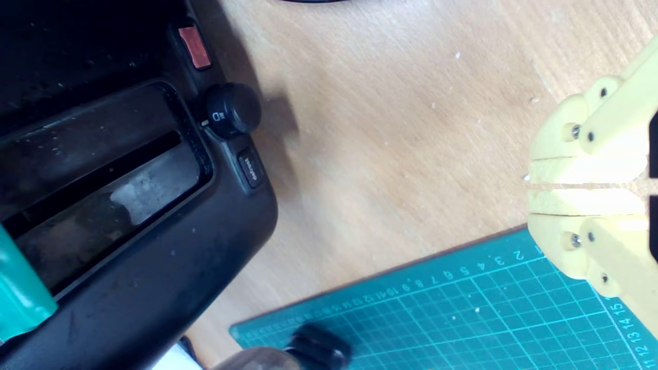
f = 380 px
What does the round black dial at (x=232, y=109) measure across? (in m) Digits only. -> 0.033
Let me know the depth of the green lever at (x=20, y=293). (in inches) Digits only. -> 4.6
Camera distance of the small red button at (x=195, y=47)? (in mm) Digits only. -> 229
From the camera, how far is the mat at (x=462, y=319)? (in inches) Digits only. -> 12.2
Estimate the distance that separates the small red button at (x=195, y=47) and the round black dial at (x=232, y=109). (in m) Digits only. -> 0.044
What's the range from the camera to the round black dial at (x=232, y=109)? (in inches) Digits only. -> 8.9
